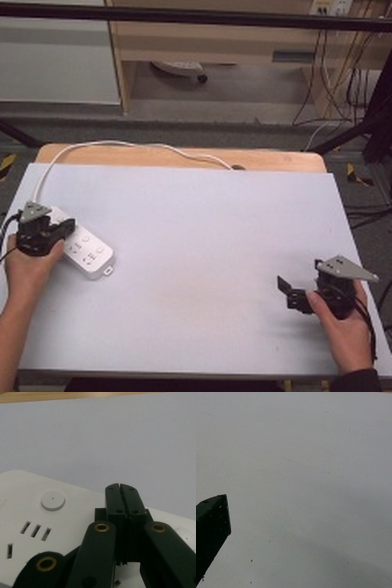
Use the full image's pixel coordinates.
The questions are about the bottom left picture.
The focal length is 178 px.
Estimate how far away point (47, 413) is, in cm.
23.2
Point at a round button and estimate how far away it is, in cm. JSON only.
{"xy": [52, 500], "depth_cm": 11.0}
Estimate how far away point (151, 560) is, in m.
0.064
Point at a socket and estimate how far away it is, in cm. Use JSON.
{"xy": [35, 531], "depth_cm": 10.0}
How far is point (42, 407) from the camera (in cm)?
24.1
